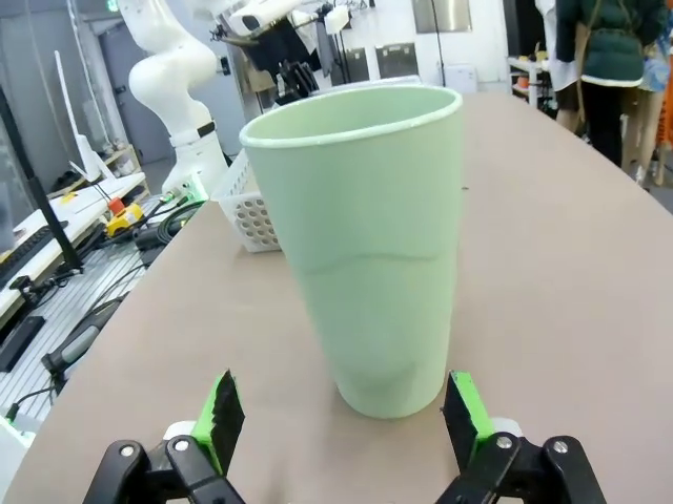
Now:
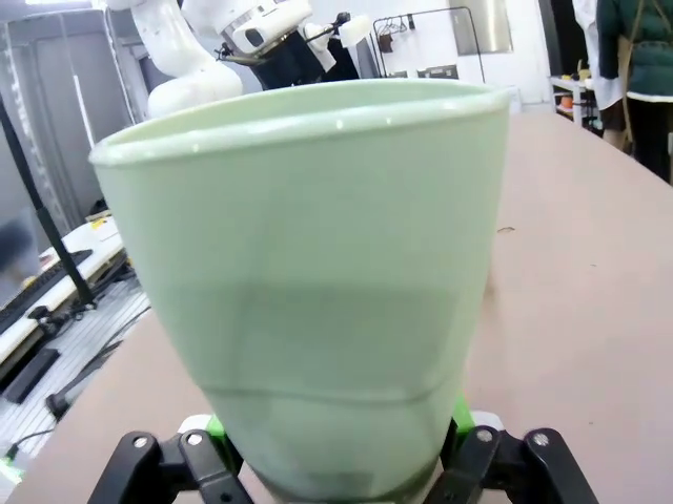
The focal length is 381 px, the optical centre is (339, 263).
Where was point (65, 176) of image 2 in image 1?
[27, 154]
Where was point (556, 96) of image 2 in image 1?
[513, 75]
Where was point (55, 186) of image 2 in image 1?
[17, 164]
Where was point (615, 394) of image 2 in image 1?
[550, 300]
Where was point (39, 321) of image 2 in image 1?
[22, 291]
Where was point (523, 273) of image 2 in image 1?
[475, 220]
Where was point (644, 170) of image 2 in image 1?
[584, 144]
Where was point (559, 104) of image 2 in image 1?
[516, 83]
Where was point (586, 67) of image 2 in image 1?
[543, 50]
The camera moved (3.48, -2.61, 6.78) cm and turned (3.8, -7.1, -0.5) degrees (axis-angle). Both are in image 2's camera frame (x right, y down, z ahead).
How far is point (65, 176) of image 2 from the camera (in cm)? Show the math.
Same point in image 1: (27, 154)
Lens distortion: too large to triangulate
Depth by eye ≈ 227.5 cm
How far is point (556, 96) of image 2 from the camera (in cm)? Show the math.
Same point in image 1: (513, 75)
Lens distortion: too large to triangulate
Depth by eye ≈ 256.7 cm
